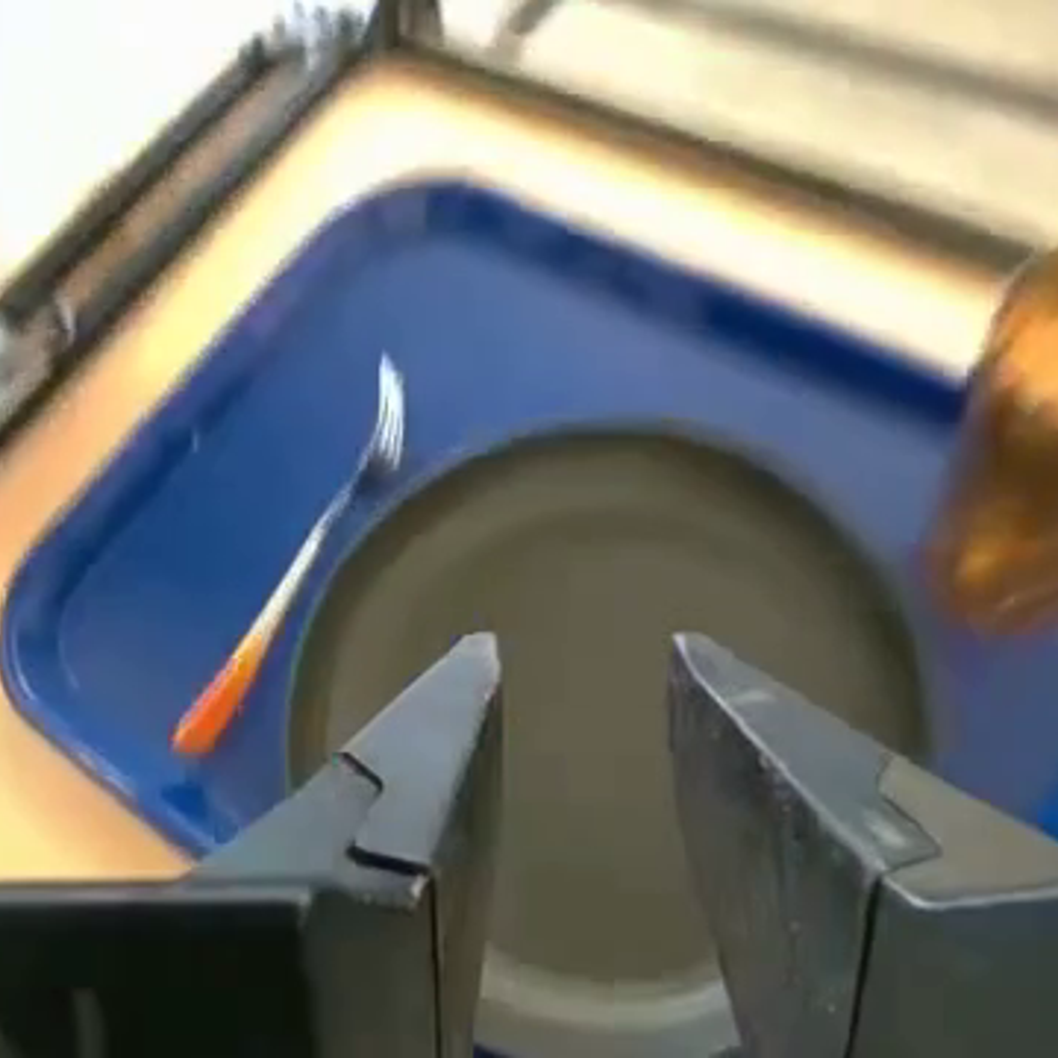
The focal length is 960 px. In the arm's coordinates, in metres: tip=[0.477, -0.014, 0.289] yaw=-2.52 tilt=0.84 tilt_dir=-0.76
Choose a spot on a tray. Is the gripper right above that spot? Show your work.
Tray: at (551, 333)
Spot straight below the gripper: (702, 910)
Error right in the image: about -0.056 m
Error up in the image: about 0.290 m
Image right, in the arm's axes = (cos(yaw), sin(yaw)) = (cos(-2.52), sin(-2.52)) = (-0.813, -0.582)
Image up, in the arm's axes = (-sin(yaw), cos(yaw)) = (0.582, -0.813)
Move = error right * image right + error up * image up = -0.056 * (-0.813, -0.582) + 0.290 * (0.582, -0.813) = (0.214, -0.203) m
Target = tip + move = (0.477, -0.014) + (0.214, -0.203) = (0.691, -0.217) m
Distance to move = sqrt(0.214^2 + (-0.203)^2) = 0.295 m
Lined up (within 0.02 m)? 0.295 >= 0.02, so no
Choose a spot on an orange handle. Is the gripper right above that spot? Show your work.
Orange handle: at (204, 724)
Spot straight below the gripper: (702, 910)
Error right in the image: about -0.216 m
Error up in the image: about 0.081 m
Image right, in the arm's axes = (cos(yaw), sin(yaw)) = (cos(-2.52), sin(-2.52)) = (-0.813, -0.582)
Image up, in the arm's axes = (-sin(yaw), cos(yaw)) = (0.582, -0.813)
Move = error right * image right + error up * image up = -0.216 * (-0.813, -0.582) + 0.081 * (0.582, -0.813) = (0.223, 0.060) m
Target = tip + move = (0.477, -0.014) + (0.223, 0.060) = (0.700, 0.046) m
Distance to move = sqrt(0.223^2 + 0.060^2) = 0.231 m
Lined up (within 0.02 m)? 0.231 >= 0.02, so no
